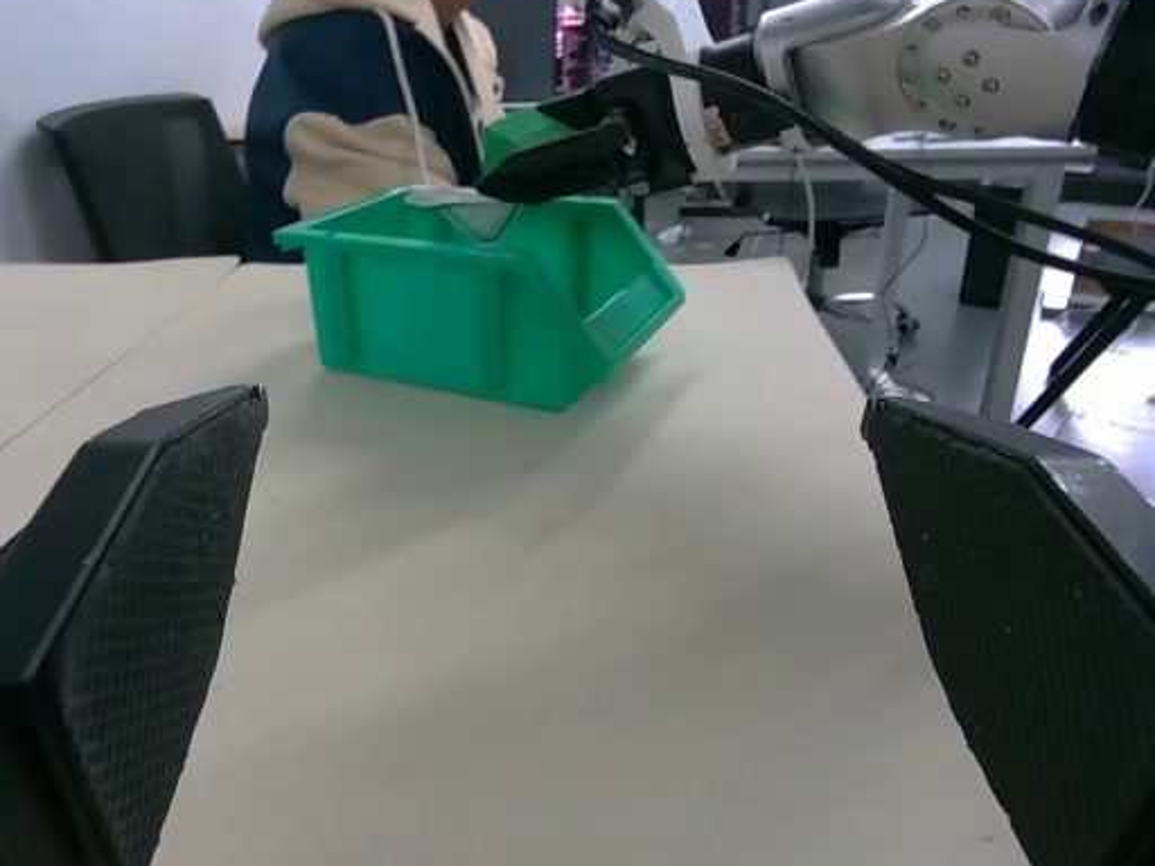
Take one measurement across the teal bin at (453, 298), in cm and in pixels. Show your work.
True size ≈ 19.3 cm
Edge pixels: (312, 292), (674, 308)
Size in pixels = √((674 - 312)² + (308 - 292)²) = 362 px
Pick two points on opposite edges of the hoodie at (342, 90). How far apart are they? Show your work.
True size ≈ 26.7 cm
Edge pixels: (256, 89), (498, 93)
Size in pixels = √((498 - 256)² + (93 - 89)²) = 242 px
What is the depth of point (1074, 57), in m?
0.309
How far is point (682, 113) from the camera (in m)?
0.391
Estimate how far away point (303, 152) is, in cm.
87.9
